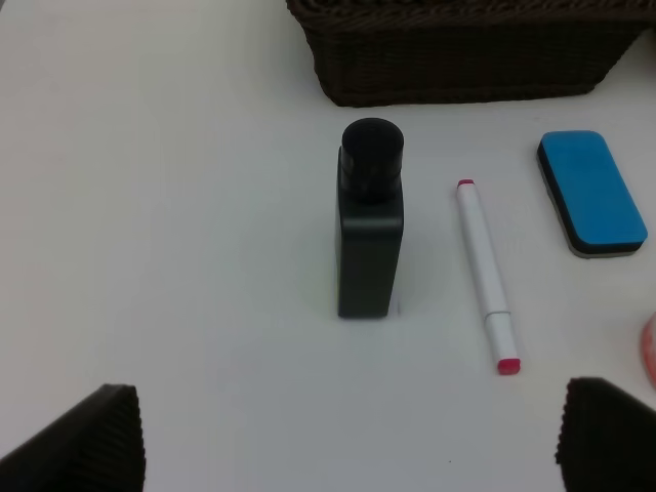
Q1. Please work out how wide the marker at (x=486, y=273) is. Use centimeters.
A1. 1.7

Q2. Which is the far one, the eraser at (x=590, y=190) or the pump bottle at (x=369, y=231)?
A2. eraser

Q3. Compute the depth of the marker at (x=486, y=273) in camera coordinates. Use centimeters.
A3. 42.2

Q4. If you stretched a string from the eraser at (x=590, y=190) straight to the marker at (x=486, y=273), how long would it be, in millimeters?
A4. 112

